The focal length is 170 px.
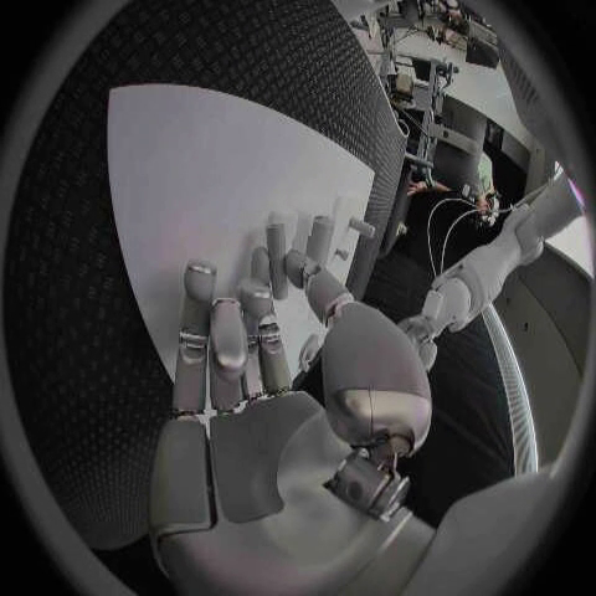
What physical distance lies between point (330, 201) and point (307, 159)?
0.229 ft

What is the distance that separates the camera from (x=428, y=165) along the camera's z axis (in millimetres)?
709

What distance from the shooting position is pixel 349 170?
202 millimetres

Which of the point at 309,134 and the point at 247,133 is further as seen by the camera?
the point at 309,134

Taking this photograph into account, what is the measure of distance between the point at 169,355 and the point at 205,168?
10.8 centimetres

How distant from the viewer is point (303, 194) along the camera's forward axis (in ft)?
0.502

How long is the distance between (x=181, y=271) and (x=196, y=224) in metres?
0.026

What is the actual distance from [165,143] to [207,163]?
2.7 centimetres

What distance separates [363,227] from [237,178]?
0.677ft

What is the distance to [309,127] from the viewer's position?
0.124 meters

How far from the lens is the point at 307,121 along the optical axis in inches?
4.66

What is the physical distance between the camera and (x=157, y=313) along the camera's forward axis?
0.284 ft

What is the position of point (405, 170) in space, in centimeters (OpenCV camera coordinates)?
(87.6, -79.6, 98.9)

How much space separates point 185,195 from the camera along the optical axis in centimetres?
7.6

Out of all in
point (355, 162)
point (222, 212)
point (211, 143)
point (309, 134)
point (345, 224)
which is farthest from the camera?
point (345, 224)

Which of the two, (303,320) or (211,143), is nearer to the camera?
(211,143)

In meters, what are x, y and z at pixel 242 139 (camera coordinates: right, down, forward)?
(-0.033, -0.082, 0.087)

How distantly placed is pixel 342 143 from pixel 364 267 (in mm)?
426

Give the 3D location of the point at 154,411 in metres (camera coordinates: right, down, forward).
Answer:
(-0.129, 0.085, 0.109)

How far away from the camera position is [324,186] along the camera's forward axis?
174 mm

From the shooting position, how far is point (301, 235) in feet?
0.584

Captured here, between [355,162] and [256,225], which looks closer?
[256,225]

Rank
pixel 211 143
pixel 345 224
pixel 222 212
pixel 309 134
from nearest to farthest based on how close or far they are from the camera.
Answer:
pixel 211 143
pixel 222 212
pixel 309 134
pixel 345 224
